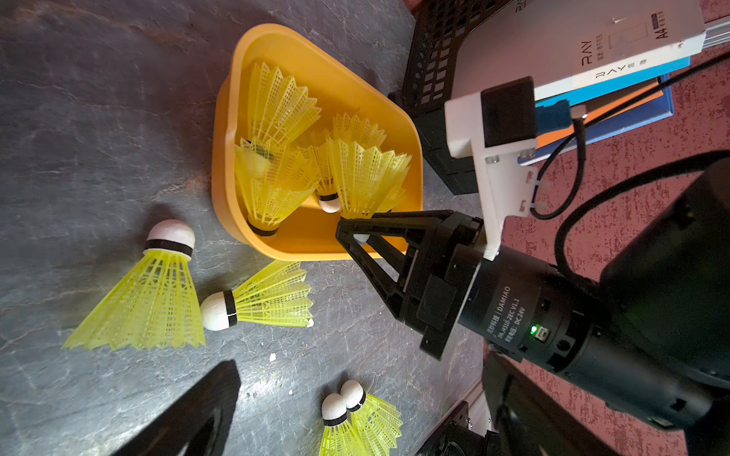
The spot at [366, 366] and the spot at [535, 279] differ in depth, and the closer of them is the spot at [535, 279].
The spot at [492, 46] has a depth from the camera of 37.7 centimeters.
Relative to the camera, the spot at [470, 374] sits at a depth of 63.3 centimeters.
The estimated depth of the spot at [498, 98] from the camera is 14.1 centimeters.
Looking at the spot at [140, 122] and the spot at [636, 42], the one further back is the spot at [636, 42].
